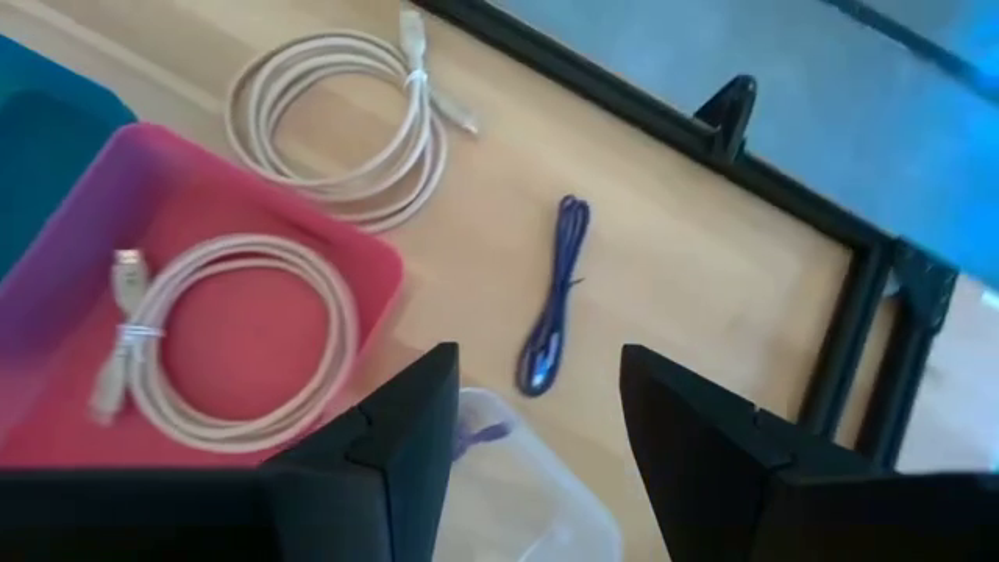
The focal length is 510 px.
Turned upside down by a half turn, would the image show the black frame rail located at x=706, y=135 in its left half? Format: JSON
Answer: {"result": "yes"}
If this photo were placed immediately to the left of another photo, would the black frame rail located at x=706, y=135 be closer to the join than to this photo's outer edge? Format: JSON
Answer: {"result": "yes"}
